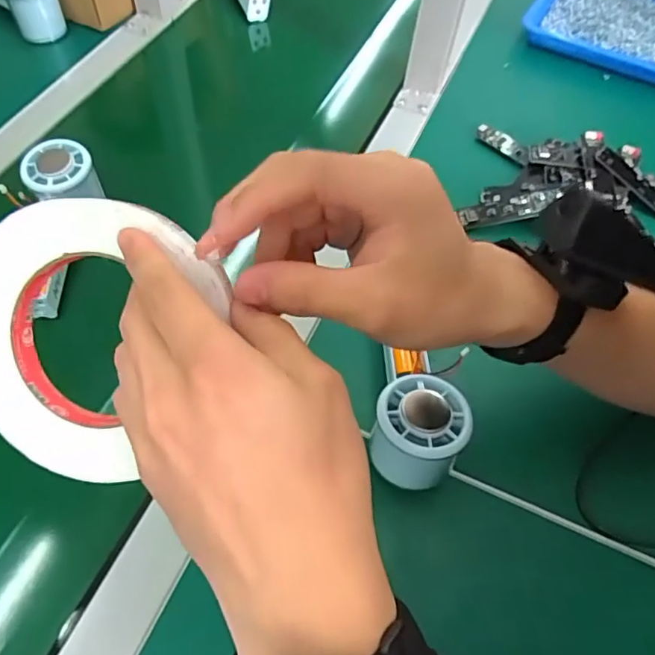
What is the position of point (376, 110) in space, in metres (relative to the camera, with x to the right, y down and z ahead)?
(0.134, -0.635, 1.644)

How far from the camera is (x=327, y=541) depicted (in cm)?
18.5

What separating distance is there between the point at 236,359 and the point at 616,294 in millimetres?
194

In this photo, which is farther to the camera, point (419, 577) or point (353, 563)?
point (419, 577)

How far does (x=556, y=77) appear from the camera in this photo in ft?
2.247

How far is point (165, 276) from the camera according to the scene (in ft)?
0.684

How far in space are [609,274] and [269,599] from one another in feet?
0.683

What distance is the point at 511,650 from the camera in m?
0.361

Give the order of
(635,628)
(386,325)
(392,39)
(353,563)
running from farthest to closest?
(392,39), (635,628), (386,325), (353,563)

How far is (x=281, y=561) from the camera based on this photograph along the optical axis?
0.598ft

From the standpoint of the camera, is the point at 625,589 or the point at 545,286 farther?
the point at 625,589

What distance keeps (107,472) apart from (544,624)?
0.950 feet

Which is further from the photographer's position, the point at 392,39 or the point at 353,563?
the point at 392,39

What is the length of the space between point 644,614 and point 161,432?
0.331 meters

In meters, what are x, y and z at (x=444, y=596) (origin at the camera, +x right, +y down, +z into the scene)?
(0.076, 0.180, 0.386)

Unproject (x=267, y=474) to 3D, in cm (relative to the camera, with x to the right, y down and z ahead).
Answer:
(-2.1, 4.8, 18.3)

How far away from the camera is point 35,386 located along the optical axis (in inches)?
9.92

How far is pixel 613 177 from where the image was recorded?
0.538 metres

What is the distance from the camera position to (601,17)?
2.320 ft

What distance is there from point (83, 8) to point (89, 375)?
1.510 ft

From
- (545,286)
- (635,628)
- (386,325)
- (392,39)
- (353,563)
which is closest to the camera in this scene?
(353,563)

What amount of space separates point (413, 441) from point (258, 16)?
0.585m

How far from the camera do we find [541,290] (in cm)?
28.4
